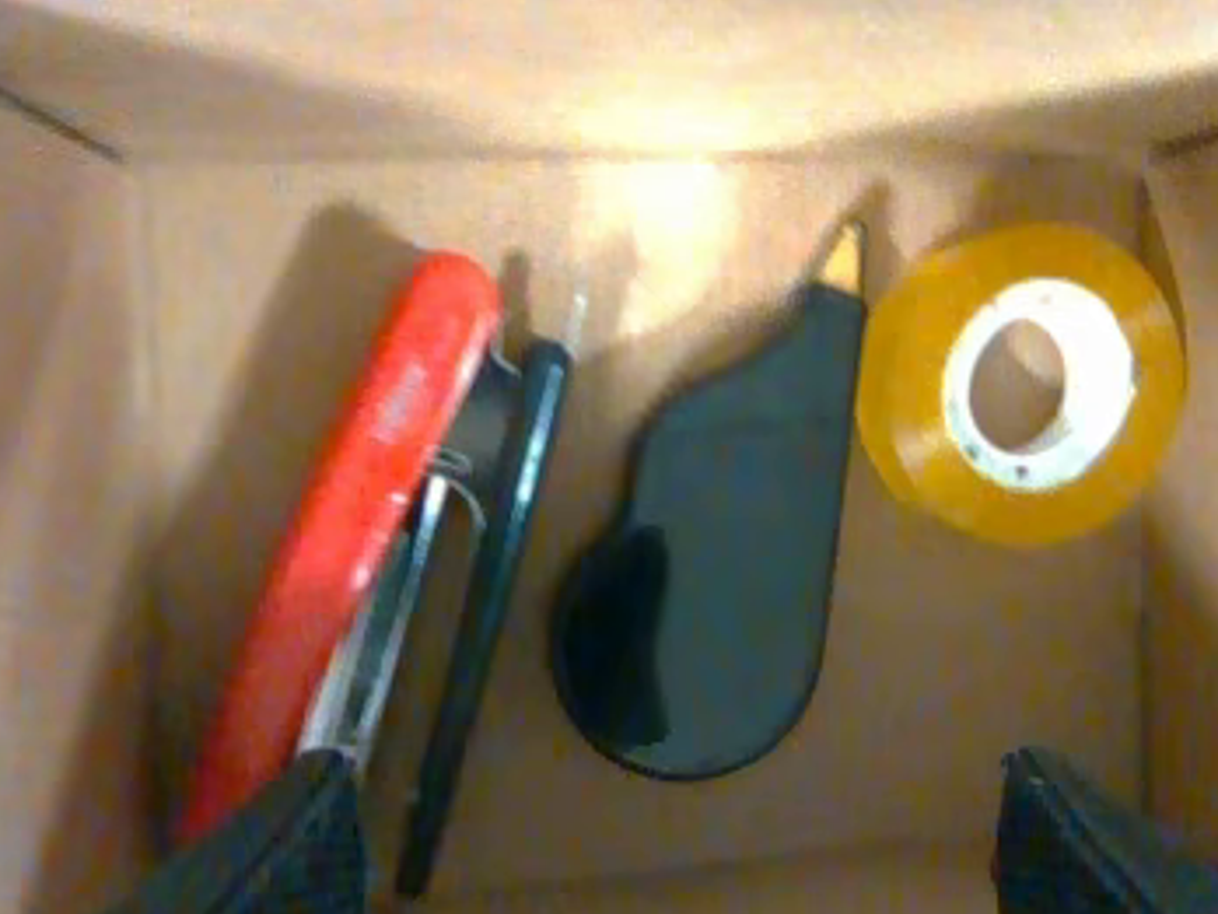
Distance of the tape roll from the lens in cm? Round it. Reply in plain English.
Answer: Looks like 20cm.
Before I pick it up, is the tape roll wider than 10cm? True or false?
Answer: false
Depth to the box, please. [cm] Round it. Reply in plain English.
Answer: The box sits about 12cm away.
